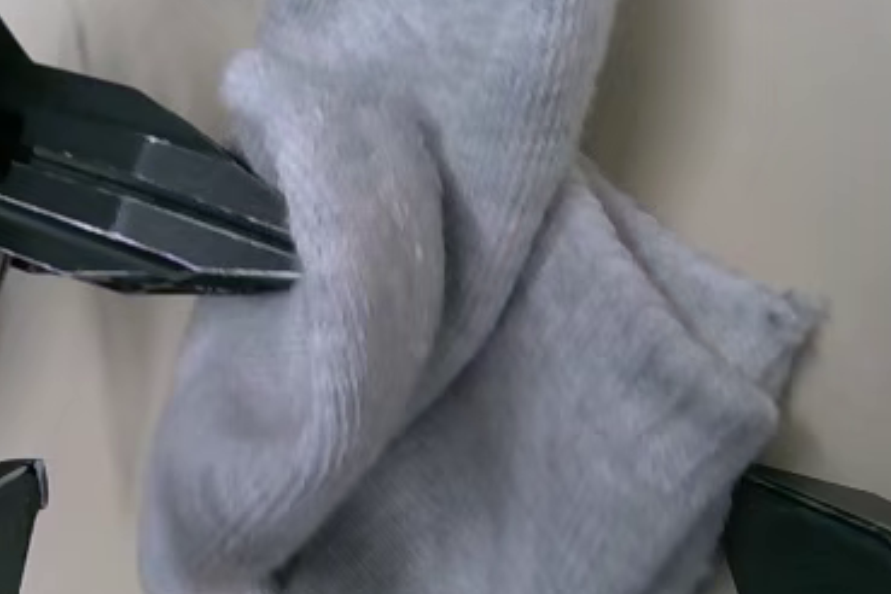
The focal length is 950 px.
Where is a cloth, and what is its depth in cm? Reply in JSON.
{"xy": [455, 457], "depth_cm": 11.2}
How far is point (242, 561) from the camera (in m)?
0.112
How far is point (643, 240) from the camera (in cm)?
10.3
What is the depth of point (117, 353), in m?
0.247
